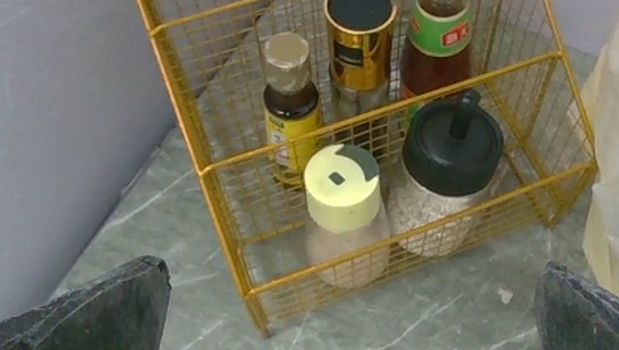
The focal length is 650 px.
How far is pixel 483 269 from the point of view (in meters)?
0.52

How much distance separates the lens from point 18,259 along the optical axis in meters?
0.52

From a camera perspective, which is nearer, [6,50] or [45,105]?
[6,50]

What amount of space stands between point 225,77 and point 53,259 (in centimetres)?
22.1

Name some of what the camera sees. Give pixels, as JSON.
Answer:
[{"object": "wire spice rack", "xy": [178, 84]}]

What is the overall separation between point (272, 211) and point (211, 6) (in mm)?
196

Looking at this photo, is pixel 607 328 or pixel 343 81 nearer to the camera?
pixel 607 328

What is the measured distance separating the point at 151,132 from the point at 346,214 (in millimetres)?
279

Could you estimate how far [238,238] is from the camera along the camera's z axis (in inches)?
20.95

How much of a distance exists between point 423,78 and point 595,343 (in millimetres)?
353

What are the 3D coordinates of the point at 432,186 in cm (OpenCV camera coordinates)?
(8.0, 0.7, 40.7)

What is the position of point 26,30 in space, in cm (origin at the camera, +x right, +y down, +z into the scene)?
(-18.1, -9.3, 43.7)

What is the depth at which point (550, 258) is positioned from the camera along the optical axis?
1.698 ft

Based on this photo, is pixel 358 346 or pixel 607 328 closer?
pixel 607 328

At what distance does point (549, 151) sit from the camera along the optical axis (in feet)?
1.79

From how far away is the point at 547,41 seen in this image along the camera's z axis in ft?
2.06

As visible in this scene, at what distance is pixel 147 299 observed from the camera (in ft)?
0.46

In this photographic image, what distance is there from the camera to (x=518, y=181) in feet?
1.82
